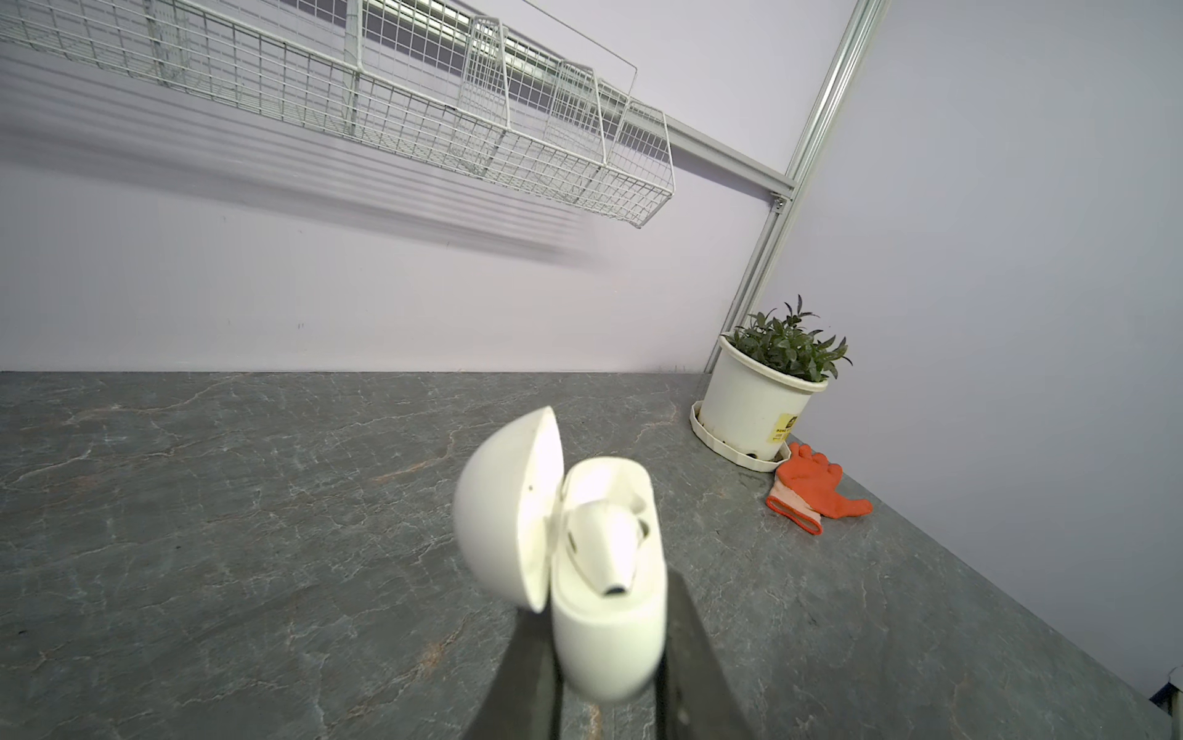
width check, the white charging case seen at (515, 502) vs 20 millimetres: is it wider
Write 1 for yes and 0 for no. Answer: 1
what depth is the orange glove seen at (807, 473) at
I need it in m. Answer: 0.617 metres.
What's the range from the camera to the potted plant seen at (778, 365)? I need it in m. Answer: I'd say 0.587 metres.
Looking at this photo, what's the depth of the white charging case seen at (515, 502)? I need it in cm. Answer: 7.3 centimetres or so.
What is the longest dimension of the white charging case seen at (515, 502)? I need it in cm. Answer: Maybe 4.7 centimetres.
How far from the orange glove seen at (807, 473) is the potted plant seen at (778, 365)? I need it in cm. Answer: I'd say 16.3 centimetres.
